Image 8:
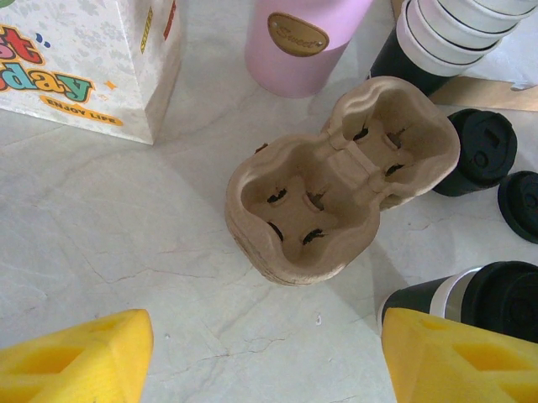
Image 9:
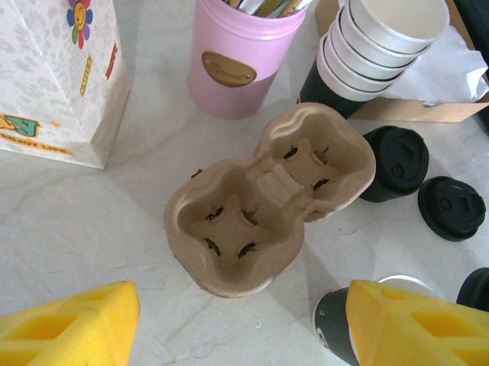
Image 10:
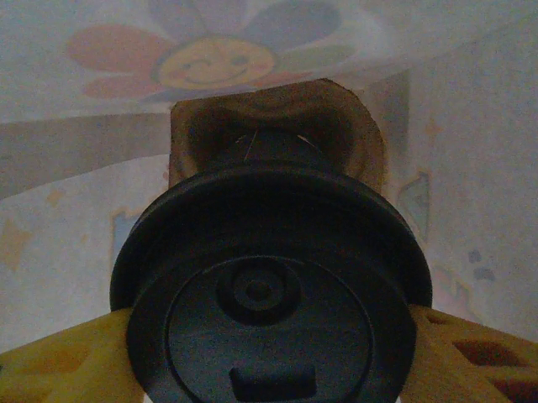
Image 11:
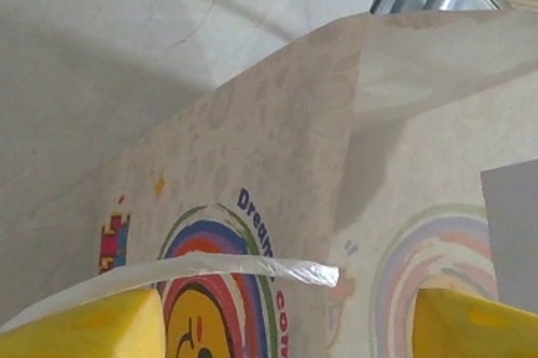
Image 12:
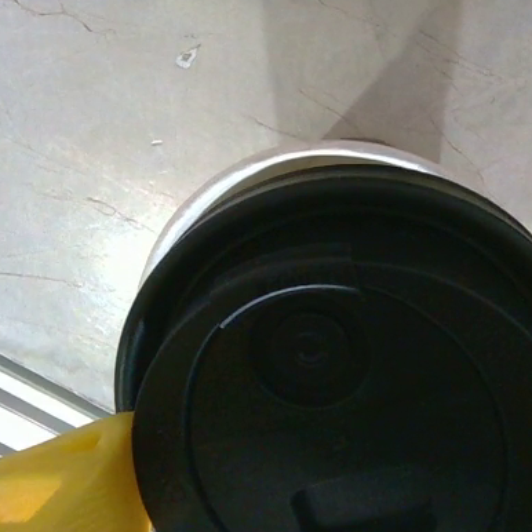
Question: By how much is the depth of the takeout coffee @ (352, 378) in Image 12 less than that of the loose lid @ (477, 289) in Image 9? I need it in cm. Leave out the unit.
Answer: 7.7

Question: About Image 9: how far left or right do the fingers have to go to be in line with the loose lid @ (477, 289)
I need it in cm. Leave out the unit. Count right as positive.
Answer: 12.4

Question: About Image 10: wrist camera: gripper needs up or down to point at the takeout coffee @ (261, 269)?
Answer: up

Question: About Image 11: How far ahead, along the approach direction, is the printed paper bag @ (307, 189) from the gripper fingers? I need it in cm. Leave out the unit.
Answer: 6.2

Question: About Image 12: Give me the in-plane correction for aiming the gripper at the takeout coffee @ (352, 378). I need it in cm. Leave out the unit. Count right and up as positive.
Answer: (0.0, 2.0)

